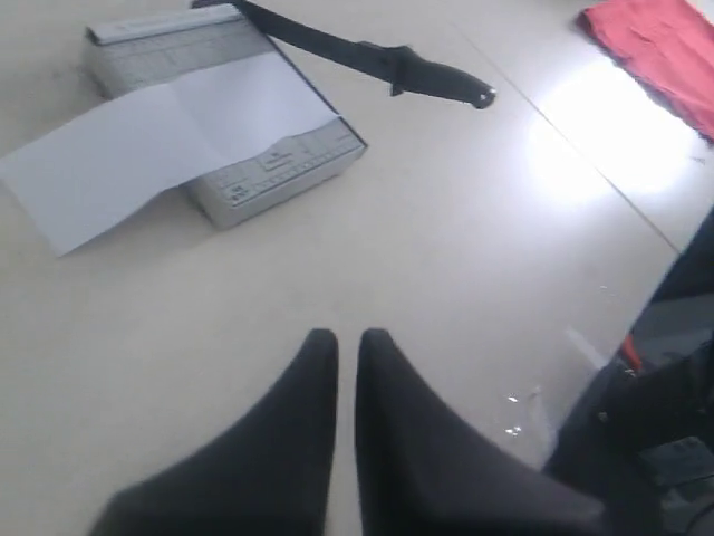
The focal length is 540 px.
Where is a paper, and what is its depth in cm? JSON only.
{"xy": [95, 170], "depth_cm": 41.8}
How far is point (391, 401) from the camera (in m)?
0.084
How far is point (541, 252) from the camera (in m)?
0.650
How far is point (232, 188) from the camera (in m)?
0.460
